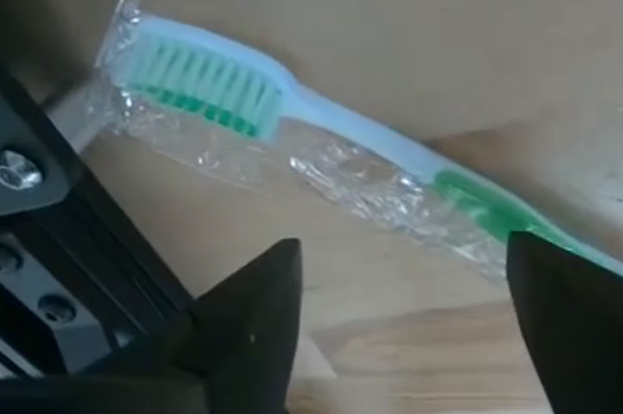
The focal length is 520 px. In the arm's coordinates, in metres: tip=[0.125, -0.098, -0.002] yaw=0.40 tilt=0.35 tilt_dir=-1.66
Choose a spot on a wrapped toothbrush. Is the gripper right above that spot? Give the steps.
Wrapped toothbrush: pixel (326, 150)
Going straight down, the gripper lands at: (416, 185)
Gap right in the picture ≈ -0.021 m
Gap up in the picture ≈ 0.008 m
Picture right, in the arm's axes = (cos(yaw), sin(yaw)) = (cos(0.40), sin(0.40)) = (0.921, 0.389)
Picture up, in the arm's axes = (-sin(yaw), cos(yaw)) = (-0.389, 0.921)
Move = gap right × picture right + gap up × picture up = -0.021 × (0.921, 0.389) + 0.008 × (-0.389, 0.921) = (-0.022, -0.001) m
New position = tip + move = (0.125, -0.098) + (-0.022, -0.001) = (0.103, -0.099) m
Length of the move = √((-0.022)² + (-0.001)²) = 0.022 m
Lined up (within 0.02 m)? 0.022 ≥ 0.02, so no
